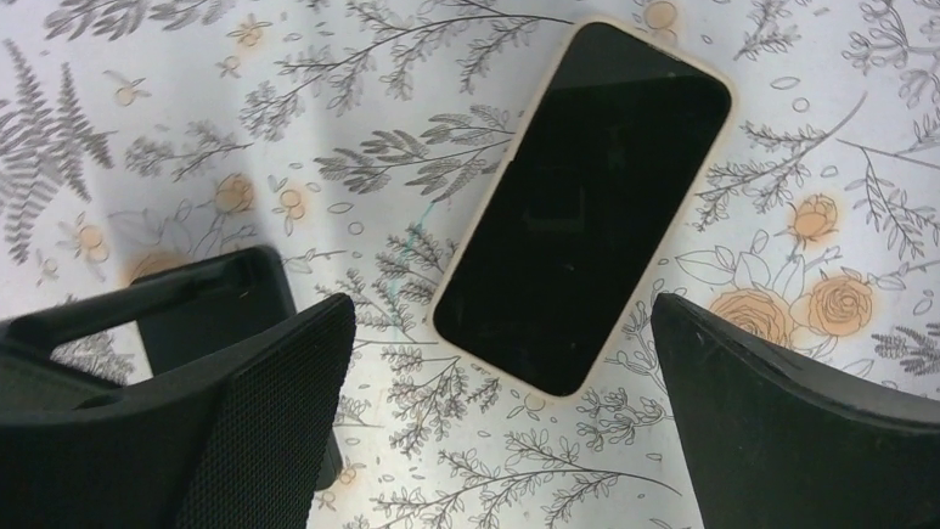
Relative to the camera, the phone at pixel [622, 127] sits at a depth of 21.4 cm.
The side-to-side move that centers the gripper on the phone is 4.7 cm right.
